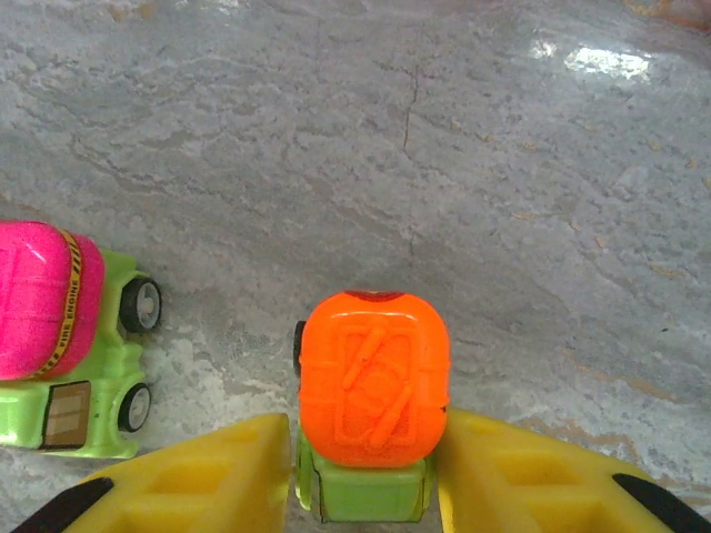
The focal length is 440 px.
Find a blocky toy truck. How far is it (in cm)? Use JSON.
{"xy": [74, 391], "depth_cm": 8.4}
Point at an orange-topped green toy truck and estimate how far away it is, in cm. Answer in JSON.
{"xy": [371, 350], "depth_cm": 7.0}
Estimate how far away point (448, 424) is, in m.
0.082
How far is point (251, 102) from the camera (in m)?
0.108
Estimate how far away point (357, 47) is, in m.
0.107
